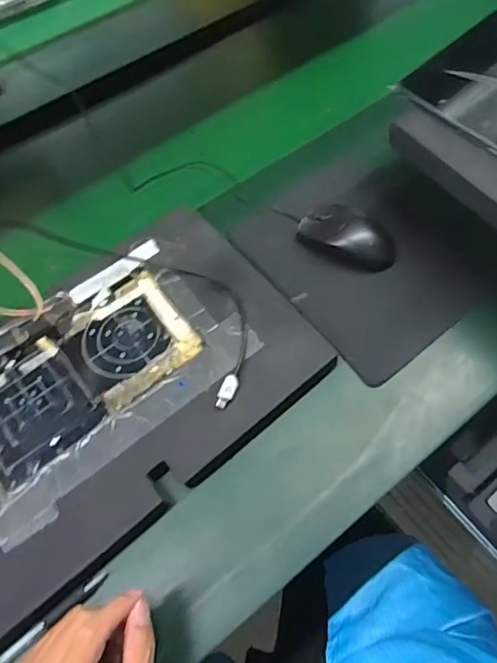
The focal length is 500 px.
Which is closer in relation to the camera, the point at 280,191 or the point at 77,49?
the point at 280,191

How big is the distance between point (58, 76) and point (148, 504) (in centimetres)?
79.7

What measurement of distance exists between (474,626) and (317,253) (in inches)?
17.66

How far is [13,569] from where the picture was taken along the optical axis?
1.425ft

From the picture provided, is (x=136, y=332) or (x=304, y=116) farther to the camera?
(x=304, y=116)

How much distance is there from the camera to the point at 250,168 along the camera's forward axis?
648 millimetres

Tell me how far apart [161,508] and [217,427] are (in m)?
0.081

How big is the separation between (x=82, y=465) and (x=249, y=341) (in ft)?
0.597

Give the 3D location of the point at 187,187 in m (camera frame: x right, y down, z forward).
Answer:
(-0.070, -0.173, 0.611)

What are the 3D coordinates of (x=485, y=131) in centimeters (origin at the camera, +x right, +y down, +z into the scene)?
(22.3, -18.9, 44.0)

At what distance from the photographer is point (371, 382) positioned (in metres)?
0.485

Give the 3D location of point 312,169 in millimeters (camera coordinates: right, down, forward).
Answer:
(86, -212, 645)

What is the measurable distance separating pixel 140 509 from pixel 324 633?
0.954ft

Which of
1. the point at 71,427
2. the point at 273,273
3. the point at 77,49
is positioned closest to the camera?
the point at 71,427

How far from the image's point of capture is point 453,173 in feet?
1.461

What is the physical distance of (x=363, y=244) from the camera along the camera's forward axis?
21.62 inches

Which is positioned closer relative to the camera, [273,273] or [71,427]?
[71,427]

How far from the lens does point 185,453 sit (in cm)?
46.0

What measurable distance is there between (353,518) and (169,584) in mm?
164

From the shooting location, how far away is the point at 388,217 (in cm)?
55.8

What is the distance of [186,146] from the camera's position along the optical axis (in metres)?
0.672

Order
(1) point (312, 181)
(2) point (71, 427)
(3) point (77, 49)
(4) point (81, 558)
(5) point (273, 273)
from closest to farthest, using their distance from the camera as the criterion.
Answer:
(4) point (81, 558)
(2) point (71, 427)
(5) point (273, 273)
(1) point (312, 181)
(3) point (77, 49)

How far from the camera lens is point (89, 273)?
1.873 feet
